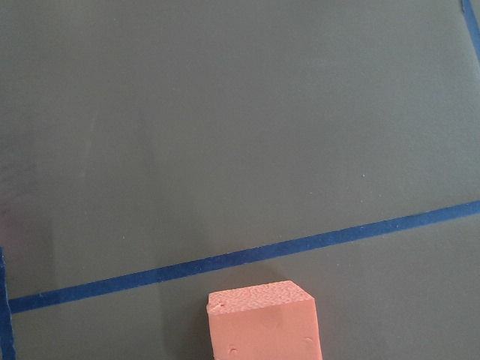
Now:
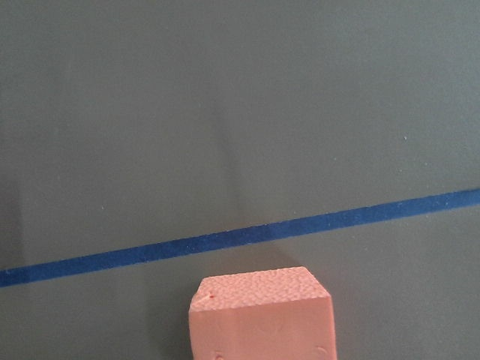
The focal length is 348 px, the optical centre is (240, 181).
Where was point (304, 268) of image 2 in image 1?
[290, 281]
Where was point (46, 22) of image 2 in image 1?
[74, 86]
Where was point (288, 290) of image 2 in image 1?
[281, 297]
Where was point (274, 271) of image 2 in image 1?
[267, 285]
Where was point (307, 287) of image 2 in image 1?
[295, 294]
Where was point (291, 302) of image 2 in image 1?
[285, 304]
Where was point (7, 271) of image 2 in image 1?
[40, 294]
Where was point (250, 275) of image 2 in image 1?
[248, 289]
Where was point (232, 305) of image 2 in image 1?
[241, 309]
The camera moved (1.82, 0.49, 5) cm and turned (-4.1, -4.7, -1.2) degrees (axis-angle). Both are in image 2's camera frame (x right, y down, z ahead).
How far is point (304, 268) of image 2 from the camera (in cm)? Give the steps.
Same point in image 1: (290, 281)
Lens distortion: small
With the camera's turn undone = (290, 281) rotated by (4.1, 4.7, 1.2) degrees = (317, 257)
Parallax in x = 317 − 304 = 13 px
Pixels from centre = 317 − 240 = 77 px
Depth = (focal length × move right − pixels from centre × move ahead) / parallax = (348 × 1.82 − 77 × 5) / 13 = (633.36 − 385) / 13 = 248.36 / 13 = 19.1 cm
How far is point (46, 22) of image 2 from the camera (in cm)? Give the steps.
Same point in image 1: (74, 86)
Lens distortion: small
With the camera's turn undone = (74, 86) rotated by (4.1, 4.7, 1.2) degrees = (107, 59)
Parallax in x = 107 − 46 = 61 px
Pixels from centre = 107 − 240 = -133 px
Depth = (focal length × move right − pixels from centre × move ahead) / parallax = (348 × 1.82 − (-133) × 5) / 61 = (633.36 − (-665)) / 61 = 1298.36 / 61 = 21.3 cm
